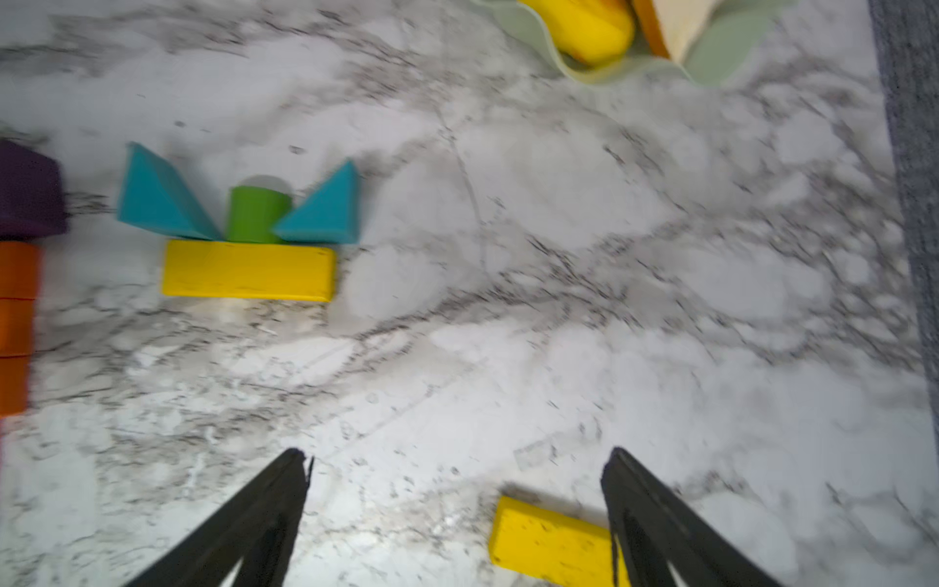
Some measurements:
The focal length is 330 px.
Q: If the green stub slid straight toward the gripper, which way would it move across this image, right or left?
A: Right
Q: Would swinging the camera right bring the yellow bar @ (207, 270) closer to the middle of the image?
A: No
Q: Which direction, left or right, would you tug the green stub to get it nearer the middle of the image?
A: Right
